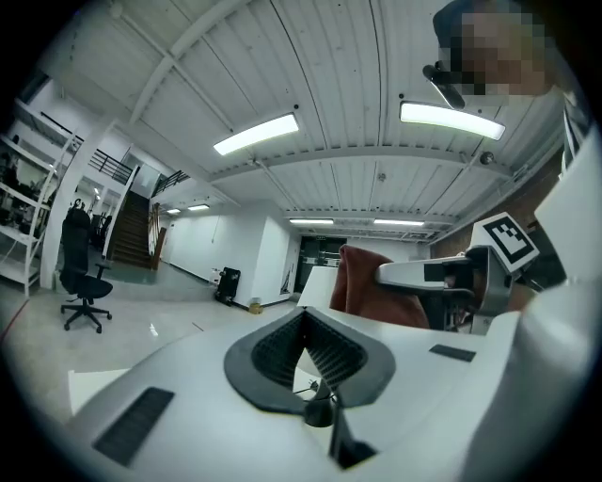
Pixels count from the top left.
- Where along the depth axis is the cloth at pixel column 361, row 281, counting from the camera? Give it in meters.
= 0.16
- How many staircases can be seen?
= There is one staircase.
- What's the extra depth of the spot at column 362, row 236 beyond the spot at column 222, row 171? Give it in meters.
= 2.15
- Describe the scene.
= A fisheye view shows a large indoor room with a white ribbed ceiling, bright light panels, white walls and a staircase on the left. A white gripper with black ribbed fingers fills the foreground, with a reddish-brown cloth-like item and a black and white square marker behind it. A person with a blurred face is at the top right.
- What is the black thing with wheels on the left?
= An office chair
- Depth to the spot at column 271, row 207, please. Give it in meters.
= 3.71
